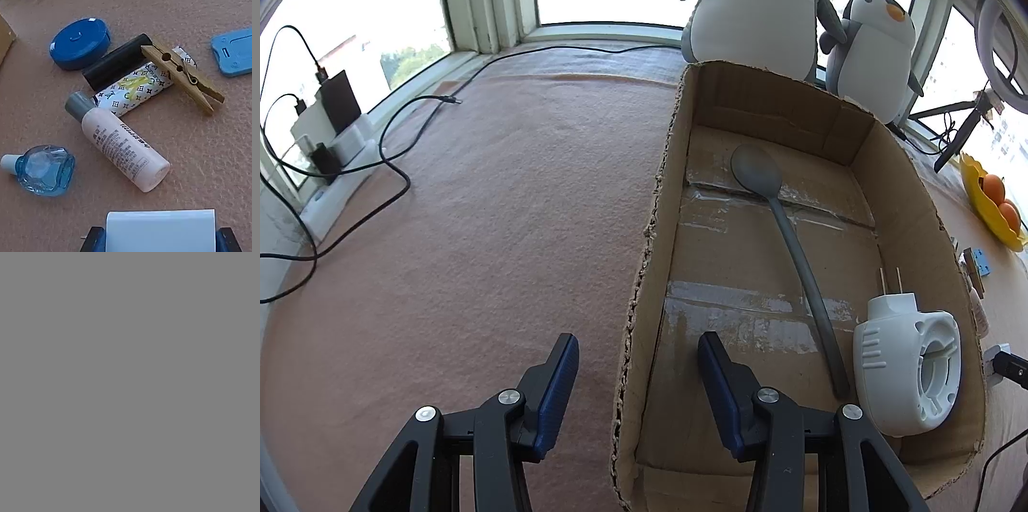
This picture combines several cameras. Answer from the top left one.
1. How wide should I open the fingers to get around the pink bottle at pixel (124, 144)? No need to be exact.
Approximately 19 mm
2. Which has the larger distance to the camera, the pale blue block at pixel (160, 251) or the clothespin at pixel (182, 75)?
The clothespin
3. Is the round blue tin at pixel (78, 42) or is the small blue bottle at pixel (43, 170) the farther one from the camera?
The round blue tin
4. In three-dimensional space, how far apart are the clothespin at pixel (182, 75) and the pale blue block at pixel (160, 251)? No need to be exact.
Approximately 101 mm
